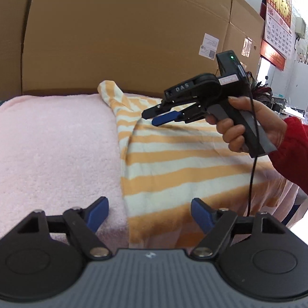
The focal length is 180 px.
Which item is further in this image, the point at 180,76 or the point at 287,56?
the point at 287,56

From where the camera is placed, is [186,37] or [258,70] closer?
[186,37]

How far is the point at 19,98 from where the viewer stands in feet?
1.133

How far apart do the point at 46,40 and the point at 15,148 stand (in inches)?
13.18

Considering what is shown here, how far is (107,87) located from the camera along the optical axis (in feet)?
1.403

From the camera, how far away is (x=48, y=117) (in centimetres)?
30.5

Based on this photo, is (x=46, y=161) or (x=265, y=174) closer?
(x=46, y=161)

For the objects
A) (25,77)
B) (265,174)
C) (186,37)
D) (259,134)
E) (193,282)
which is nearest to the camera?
(193,282)

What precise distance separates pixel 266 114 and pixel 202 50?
1.423 ft

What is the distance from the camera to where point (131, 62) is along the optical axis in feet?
1.581

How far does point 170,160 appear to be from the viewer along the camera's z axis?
0.234 metres

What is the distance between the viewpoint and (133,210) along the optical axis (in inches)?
6.14

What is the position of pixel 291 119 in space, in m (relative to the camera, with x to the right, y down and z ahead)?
(0.232, -0.059, 0.227)

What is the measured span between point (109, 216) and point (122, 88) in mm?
460

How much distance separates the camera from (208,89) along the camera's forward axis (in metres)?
0.241

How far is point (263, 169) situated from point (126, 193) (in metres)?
0.248

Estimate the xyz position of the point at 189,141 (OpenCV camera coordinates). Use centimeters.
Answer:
(6.2, -2.1, 30.1)

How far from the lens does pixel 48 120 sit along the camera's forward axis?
293 millimetres

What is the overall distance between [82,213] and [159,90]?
0.546 meters

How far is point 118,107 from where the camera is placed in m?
0.375

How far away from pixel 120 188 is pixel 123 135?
11.3 centimetres

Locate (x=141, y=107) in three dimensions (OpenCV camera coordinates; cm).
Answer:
(-2.7, -10.6, 40.0)

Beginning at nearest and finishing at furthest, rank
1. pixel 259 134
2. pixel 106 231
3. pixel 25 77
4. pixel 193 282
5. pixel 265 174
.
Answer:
1. pixel 193 282
2. pixel 106 231
3. pixel 259 134
4. pixel 265 174
5. pixel 25 77
